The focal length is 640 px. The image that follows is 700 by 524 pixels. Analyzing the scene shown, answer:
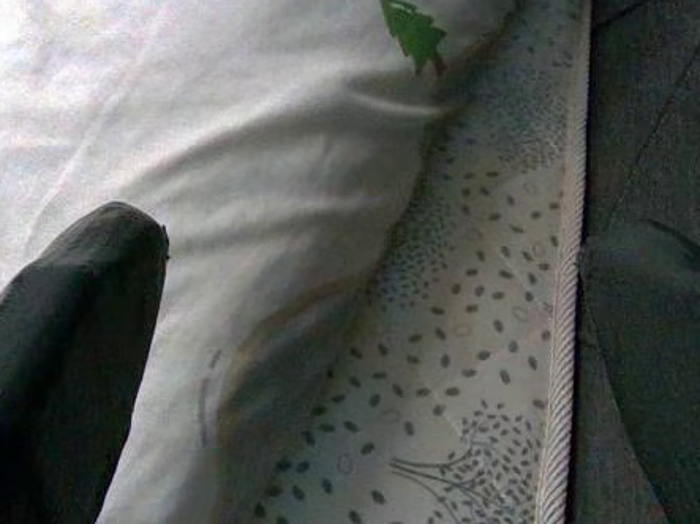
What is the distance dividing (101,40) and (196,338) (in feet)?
0.486

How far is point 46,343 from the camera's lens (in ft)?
0.211

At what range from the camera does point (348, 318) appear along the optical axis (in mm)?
346

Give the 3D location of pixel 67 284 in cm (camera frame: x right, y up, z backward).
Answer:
(-3.2, -0.3, -7.2)

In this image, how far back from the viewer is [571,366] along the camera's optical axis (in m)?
0.416

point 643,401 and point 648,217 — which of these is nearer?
point 643,401

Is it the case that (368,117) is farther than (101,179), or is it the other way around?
(368,117)

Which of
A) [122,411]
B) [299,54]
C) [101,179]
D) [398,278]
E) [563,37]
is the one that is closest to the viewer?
[122,411]

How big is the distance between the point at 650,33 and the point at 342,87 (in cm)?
25.2

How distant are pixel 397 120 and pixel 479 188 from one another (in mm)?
149

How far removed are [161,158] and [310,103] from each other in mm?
76

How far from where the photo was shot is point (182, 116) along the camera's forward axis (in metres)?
0.283

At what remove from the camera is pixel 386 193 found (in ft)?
1.134

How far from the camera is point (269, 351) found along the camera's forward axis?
284 mm

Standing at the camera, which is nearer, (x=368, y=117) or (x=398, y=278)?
(x=368, y=117)

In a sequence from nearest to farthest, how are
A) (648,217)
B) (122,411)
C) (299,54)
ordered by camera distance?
1. (122,411)
2. (299,54)
3. (648,217)

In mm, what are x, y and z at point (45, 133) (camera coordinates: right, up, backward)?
(-134, 56, -274)

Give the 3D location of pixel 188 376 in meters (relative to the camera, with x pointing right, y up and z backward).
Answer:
(-0.064, -0.046, -0.259)

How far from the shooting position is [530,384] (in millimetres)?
410

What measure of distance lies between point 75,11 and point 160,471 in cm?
21.4

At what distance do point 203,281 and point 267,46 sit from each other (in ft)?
0.396

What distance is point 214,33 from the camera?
301 mm

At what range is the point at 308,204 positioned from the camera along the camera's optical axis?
0.301 metres
